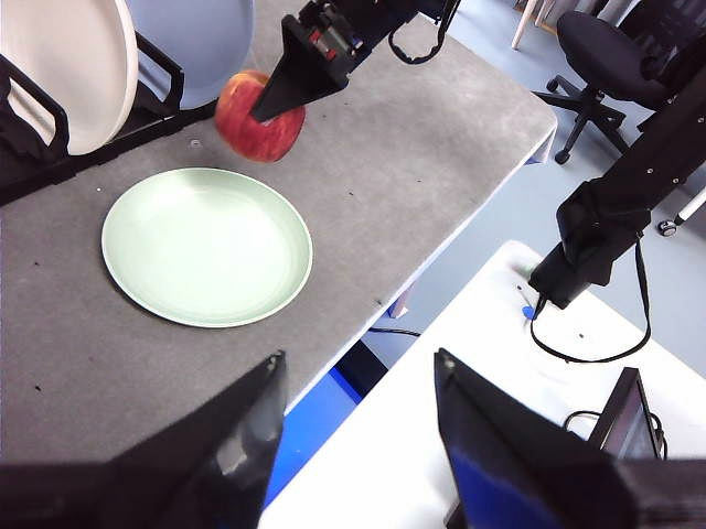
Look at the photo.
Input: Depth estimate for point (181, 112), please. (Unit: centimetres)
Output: I'd say 59.4cm.
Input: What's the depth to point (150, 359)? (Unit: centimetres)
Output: 43.8cm or so.
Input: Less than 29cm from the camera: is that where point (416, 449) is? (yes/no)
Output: No
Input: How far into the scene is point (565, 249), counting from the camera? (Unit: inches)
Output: It's roughly 22.0in from the lens.
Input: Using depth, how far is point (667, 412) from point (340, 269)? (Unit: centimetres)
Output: I'd say 40.5cm.
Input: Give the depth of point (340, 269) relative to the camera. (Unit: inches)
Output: 22.0in, roughly.
